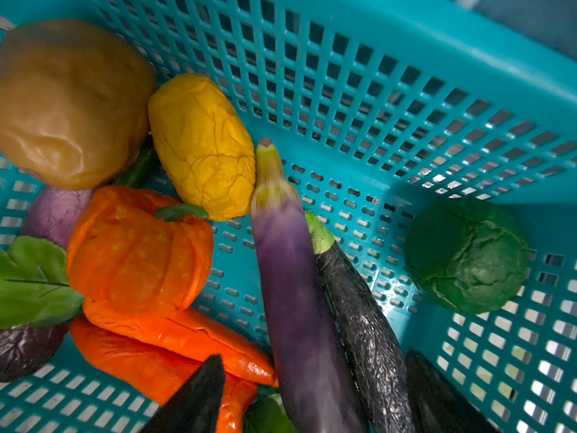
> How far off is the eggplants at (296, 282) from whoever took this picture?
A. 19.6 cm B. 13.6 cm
B.
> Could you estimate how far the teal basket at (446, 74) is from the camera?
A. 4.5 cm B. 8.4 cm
B.
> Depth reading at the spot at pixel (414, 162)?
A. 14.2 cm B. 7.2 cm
A.
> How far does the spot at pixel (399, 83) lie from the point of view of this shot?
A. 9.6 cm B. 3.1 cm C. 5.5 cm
A.
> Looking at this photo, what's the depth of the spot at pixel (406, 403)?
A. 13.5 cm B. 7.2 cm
B.
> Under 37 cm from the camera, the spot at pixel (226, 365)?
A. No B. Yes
B.
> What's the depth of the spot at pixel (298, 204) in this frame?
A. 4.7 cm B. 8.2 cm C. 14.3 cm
C.
